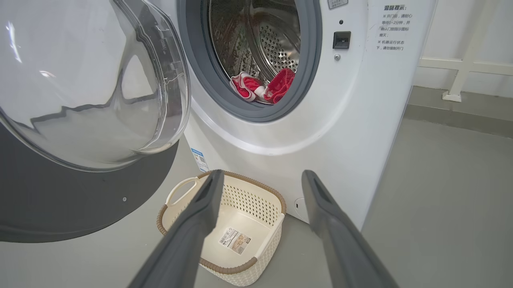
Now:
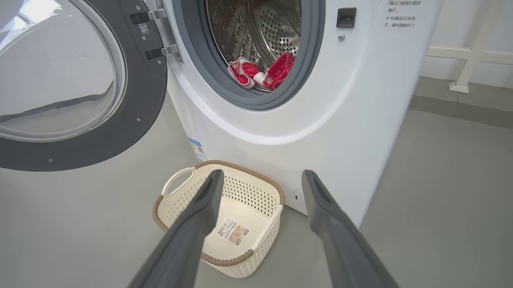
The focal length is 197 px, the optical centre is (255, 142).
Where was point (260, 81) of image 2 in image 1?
[261, 95]
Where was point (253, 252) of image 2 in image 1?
[256, 259]
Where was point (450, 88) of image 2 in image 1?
[443, 97]
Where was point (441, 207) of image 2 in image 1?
[438, 213]
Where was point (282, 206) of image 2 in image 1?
[283, 215]
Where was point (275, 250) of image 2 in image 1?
[277, 258]
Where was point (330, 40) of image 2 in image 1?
[327, 60]
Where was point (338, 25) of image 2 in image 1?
[334, 47]
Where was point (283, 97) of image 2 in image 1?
[284, 110]
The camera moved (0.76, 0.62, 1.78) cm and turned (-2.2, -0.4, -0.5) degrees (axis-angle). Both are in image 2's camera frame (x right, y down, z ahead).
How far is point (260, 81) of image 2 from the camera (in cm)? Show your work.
Same point in image 1: (261, 95)
Lens distortion: small
With the camera's turn undone = (261, 95) rotated by (2.2, 0.4, 0.5) degrees = (263, 87)
Parallax in y = 87 − 81 = 6 px, too small to triangulate
Depth ≈ 46.6 cm
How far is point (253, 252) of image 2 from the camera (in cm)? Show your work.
Same point in image 1: (256, 259)
Lens distortion: small
With the camera's turn undone = (256, 259) rotated by (2.2, 0.4, 0.5) degrees = (256, 249)
Parallax in x = 256 − 253 = 3 px, too small to triangulate
Depth ≈ 32.3 cm
